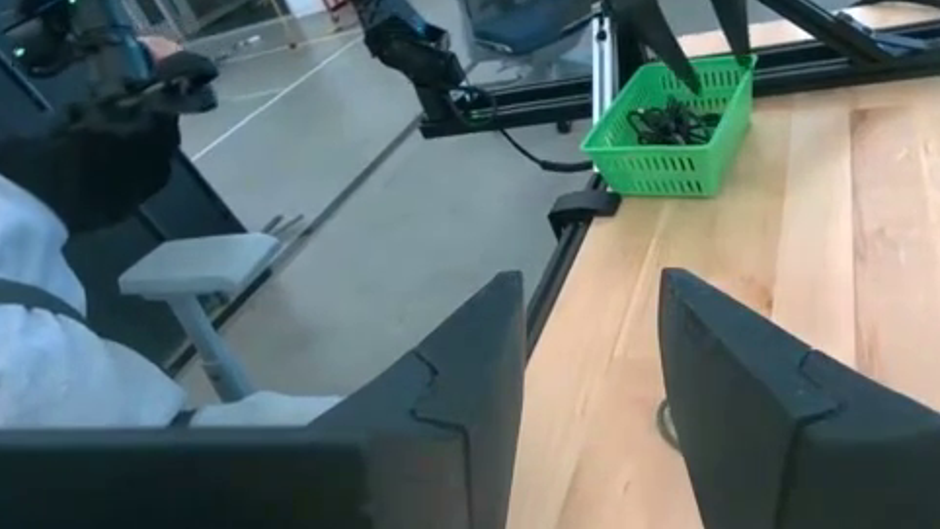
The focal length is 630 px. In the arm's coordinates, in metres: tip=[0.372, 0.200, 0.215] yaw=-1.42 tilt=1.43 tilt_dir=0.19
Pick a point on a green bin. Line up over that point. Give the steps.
Green bin: at (648, 170)
Spot straight below the gripper: below the picture
Offset right in the picture ≈ 0.024 m
Offset up in the picture ≈ 0.364 m
Picture right, in the arm's axes = (cos(yaw), sin(yaw)) = (cos(-1.42), sin(-1.42)) = (0.150, -0.989)
Picture up, in the arm's axes = (-sin(yaw), cos(yaw)) = (0.989, 0.150)
Move = offset right · picture right + offset up · picture up = 0.024 · (0.150, -0.989) + 0.364 · (0.989, 0.150) = (0.364, 0.031) m
New position = tip + move = (0.372, 0.200) + (0.364, 0.031) = (0.736, 0.231) m
Length of the move = √(0.364² + 0.031²) = 0.365 m
Lined up already (within 0.02 m)? 0.365 ≥ 0.02, so no
